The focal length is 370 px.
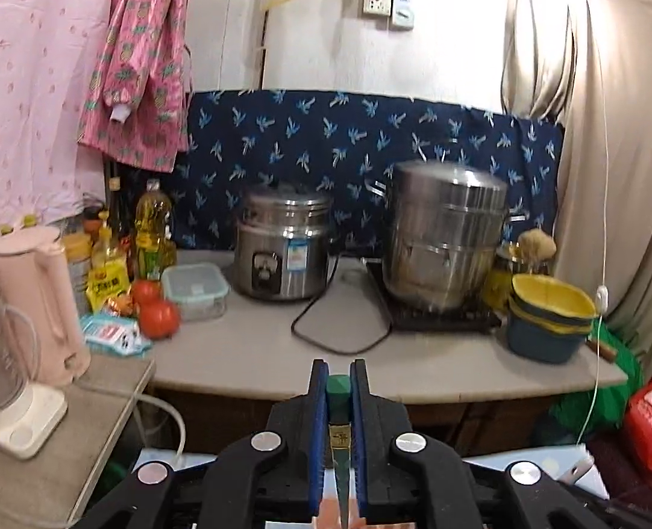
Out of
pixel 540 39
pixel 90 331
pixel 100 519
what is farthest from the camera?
pixel 540 39

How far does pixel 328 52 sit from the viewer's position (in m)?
1.032

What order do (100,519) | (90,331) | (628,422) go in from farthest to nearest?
(628,422)
(90,331)
(100,519)

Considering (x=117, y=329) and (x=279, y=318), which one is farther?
(x=279, y=318)

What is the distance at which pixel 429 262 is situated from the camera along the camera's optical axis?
769 millimetres

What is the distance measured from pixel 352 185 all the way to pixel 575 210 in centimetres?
69.3

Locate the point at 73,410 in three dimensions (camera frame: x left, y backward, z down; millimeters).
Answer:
(393, -444, 223)

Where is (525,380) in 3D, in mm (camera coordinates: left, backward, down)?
(-416, -670, 241)

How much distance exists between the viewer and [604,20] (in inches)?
27.59

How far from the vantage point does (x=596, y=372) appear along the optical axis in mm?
687

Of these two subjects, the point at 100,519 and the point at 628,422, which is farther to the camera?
the point at 628,422

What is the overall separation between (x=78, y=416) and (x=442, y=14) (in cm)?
141.2

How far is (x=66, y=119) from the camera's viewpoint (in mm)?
734

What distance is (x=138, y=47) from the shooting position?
72.5cm

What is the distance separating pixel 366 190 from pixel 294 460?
1066 mm

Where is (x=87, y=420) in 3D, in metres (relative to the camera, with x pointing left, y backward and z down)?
(0.359, -0.433, 0.230)

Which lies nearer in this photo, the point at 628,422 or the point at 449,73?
the point at 628,422

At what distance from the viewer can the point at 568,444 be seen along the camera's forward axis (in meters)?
0.820

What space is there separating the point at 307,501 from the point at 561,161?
118.9cm

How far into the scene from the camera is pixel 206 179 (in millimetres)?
1076

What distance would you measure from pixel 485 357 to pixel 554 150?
0.739 meters

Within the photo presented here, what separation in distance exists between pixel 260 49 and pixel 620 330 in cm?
163.4

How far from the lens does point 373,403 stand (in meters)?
0.093
